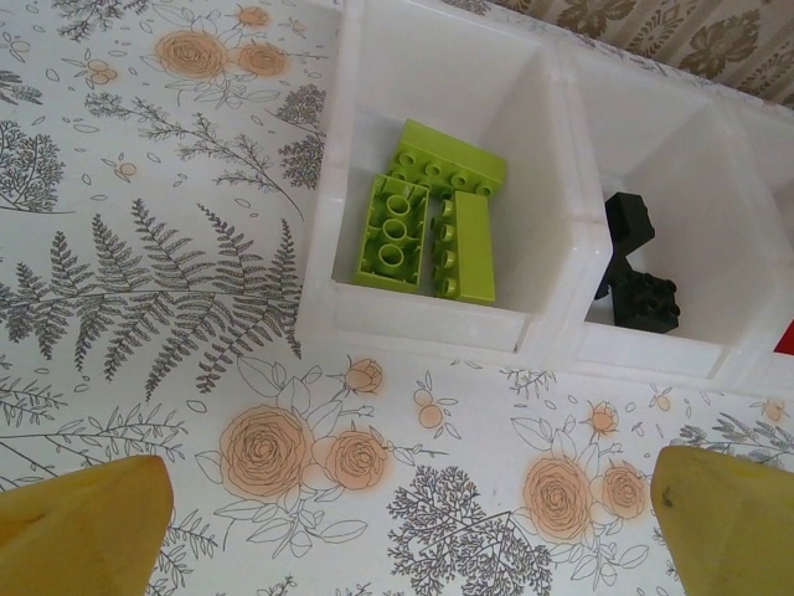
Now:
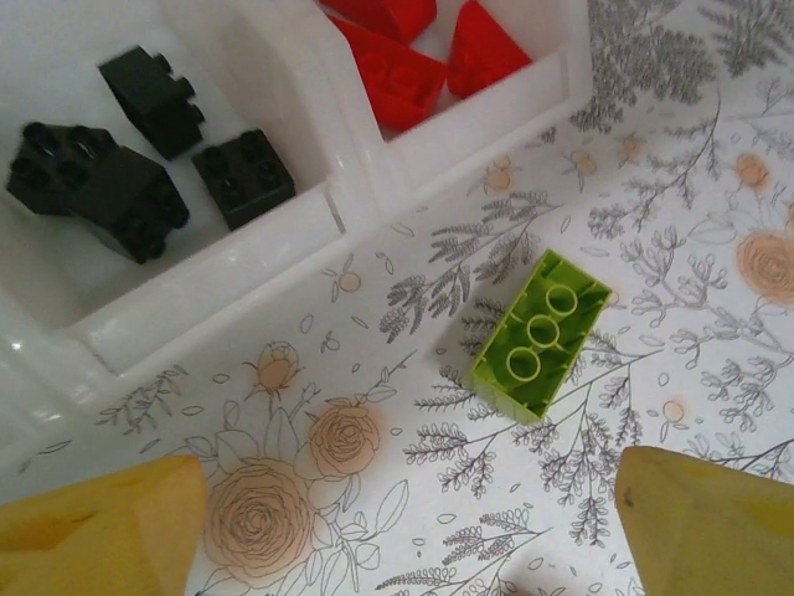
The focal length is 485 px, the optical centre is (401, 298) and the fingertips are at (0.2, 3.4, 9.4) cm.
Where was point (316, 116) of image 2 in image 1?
[764, 316]
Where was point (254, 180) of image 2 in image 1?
[659, 309]
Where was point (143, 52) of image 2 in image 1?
[641, 200]
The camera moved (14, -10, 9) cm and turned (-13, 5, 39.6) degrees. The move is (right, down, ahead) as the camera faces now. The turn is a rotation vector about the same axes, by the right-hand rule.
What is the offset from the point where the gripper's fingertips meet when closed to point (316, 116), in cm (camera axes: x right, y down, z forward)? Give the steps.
Same point in image 1: (764, 316)
Lens distortion: small
With the camera's turn undone = (764, 316) rotated by (13, -5, -39.6) degrees = (619, -12)
Shift in x = 619 - 316 = 303 px
Pixels from centre = 619 - 401 = 218 px
Depth = (focal length * move right - pixels from centre * move ahead) / shift = (485 * 14 - 218 * 9) / 303 = (6790 - 1962) / 303 = 4828 / 303 = 15.9 cm
Right of the camera = (x - centre x) * depth / focal length = (316 - 401) * 15.9 / 485 = -2.8 cm
Down from the camera = (y - centre y) * depth / focal length = (116 - 298) * 15.9 / 485 = -6.0 cm
Offset = (right, down, depth) - fingertips = (-2.8, -6.0, 15.9) - (0.2, 3.4, 9.4) = (-3.0, -9.4, 6.5) cm
Between the fingers? no
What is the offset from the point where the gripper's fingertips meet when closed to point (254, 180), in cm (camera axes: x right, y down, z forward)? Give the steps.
Same point in image 1: (659, 309)
Lens distortion: small
With the camera's turn undone = (659, 309) rotated by (13, -5, -39.6) degrees = (534, 49)
Shift in x = 534 - 254 = 280 px
Pixels from centre = 534 - 401 = 133 px
Depth = (focal length * move right - pixels from centre * move ahead) / shift = (485 * 14 - 133 * 9) / 280 = (6790 - 1197) / 280 = 5593 / 280 = 20.0 cm
Right of the camera = (x - centre x) * depth / focal length = (254 - 401) * 20.0 / 485 = -6.1 cm
Down from the camera = (y - centre y) * depth / focal length = (180 - 298) * 20.0 / 485 = -4.9 cm
Offset = (right, down, depth) - fingertips = (-6.1, -4.9, 20.0) - (0.2, 3.4, 9.4) = (-6.3, -8.3, 10.6) cm
Between the fingers? no
